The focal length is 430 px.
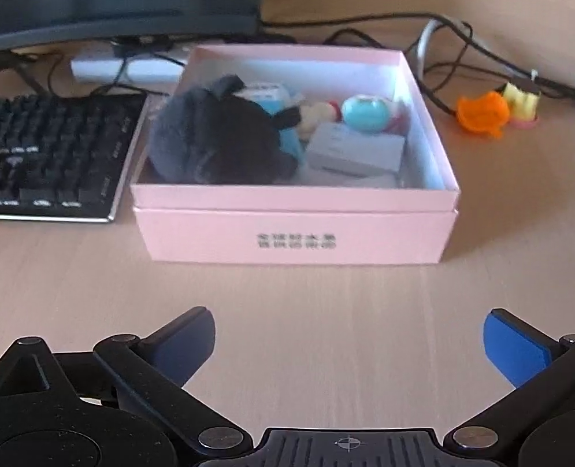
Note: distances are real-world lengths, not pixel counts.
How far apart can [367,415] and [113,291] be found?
179mm

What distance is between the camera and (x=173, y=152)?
23.8 centimetres

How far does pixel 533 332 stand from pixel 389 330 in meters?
0.158

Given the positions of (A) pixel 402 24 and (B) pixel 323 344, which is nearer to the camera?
(B) pixel 323 344

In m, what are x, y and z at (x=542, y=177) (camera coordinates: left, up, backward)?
(-0.239, 0.051, -0.353)

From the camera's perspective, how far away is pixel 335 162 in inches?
13.27

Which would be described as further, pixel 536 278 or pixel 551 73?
pixel 551 73

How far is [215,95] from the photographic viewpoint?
24.8 cm

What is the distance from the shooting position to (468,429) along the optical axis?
6.2cm

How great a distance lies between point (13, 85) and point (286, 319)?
0.448 m

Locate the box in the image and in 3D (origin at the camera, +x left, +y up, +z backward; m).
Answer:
(294, 230), at (-0.004, 0.002, -0.263)

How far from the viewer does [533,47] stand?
0.427m

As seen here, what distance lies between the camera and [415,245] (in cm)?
27.3

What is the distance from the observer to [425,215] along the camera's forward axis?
0.252 meters

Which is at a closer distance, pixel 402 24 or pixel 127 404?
pixel 127 404

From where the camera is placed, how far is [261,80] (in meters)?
0.385

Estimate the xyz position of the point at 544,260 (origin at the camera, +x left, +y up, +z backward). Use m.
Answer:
(-0.196, -0.023, -0.290)
